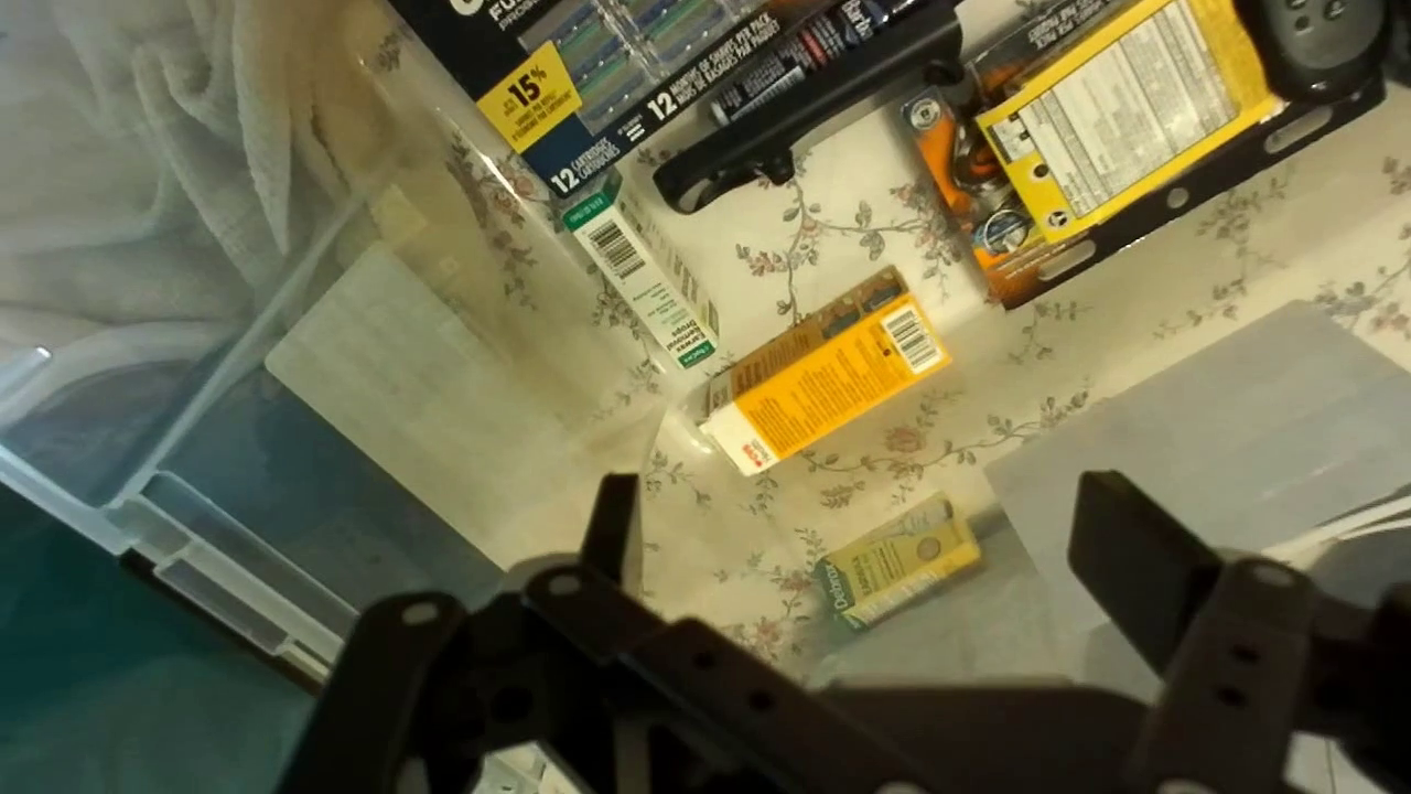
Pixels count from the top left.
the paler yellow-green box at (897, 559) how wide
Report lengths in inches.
about 2.0 inches

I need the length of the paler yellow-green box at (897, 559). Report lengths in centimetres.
about 10.9 centimetres

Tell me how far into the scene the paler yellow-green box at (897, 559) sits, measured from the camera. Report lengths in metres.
about 0.537 metres

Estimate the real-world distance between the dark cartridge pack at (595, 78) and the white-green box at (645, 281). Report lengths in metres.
about 0.100 metres

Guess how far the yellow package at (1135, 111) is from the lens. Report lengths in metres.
about 0.388 metres

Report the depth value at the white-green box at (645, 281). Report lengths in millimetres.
about 413 millimetres

